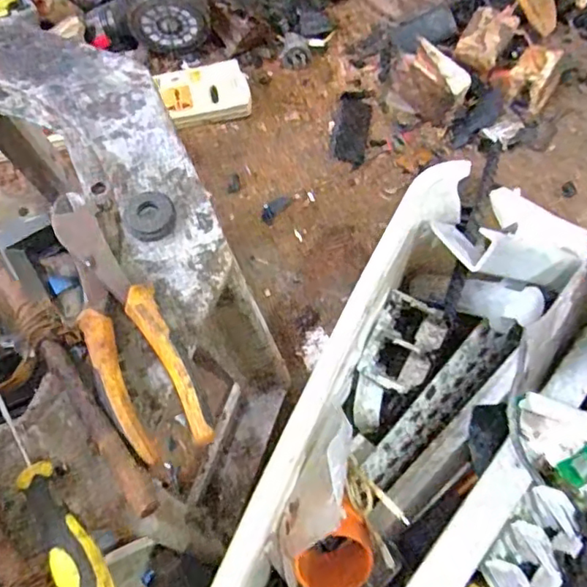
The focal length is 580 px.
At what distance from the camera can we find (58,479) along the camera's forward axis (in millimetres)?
301

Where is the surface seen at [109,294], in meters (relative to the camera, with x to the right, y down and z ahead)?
(-0.109, 0.001, 0.332)

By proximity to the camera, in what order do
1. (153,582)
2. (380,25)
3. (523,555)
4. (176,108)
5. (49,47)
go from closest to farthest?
(49,47), (523,555), (153,582), (176,108), (380,25)

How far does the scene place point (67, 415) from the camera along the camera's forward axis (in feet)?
1.023

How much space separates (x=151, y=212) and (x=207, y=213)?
1.37 inches

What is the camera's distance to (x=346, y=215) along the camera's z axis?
0.770 meters

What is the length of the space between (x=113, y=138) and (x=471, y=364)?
0.365 meters

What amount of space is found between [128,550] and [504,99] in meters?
0.729

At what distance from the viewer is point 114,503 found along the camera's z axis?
0.999 feet

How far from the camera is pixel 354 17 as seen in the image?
0.857m

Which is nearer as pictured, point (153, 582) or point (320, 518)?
point (320, 518)

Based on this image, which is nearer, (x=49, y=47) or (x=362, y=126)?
(x=49, y=47)

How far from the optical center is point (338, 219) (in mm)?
769

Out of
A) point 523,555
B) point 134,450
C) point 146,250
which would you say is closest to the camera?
point 134,450

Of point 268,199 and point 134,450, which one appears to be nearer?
point 134,450

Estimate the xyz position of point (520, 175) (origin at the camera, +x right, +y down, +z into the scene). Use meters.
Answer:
(0.295, -0.155, 0.777)

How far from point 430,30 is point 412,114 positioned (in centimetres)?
14.0

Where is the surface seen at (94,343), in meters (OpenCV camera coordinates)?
(-0.110, 0.028, 0.312)

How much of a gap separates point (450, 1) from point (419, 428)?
633 mm

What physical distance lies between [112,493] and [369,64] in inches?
28.89

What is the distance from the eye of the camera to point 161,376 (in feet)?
1.061

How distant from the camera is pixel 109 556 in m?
0.576

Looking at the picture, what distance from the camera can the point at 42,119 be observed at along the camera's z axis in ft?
1.270
